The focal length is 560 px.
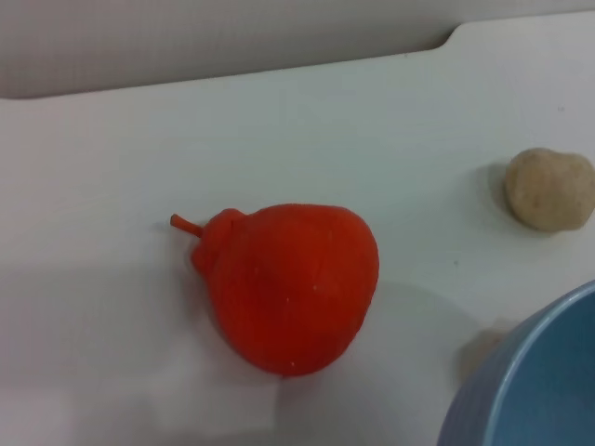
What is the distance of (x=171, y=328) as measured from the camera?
267mm

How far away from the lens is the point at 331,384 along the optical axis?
279 millimetres

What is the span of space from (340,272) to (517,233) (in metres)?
0.185

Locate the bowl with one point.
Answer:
(531, 382)

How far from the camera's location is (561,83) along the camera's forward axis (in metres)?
0.478

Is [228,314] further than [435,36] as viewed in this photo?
No

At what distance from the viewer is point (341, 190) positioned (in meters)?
0.344

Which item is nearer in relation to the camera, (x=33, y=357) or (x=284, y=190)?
(x=33, y=357)

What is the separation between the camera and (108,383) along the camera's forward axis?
246 mm

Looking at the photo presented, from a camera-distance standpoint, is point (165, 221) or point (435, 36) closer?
point (165, 221)

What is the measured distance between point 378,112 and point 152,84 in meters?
0.152

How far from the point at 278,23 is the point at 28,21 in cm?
15.3

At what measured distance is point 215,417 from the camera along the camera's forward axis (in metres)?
0.253

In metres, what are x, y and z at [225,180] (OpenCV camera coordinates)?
(-0.037, -0.025, 0.320)

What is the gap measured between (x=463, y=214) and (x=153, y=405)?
22.4 cm

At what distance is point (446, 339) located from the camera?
313 millimetres

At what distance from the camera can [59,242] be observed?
0.270 metres

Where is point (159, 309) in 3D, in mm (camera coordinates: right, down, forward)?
(-62, 40, 269)
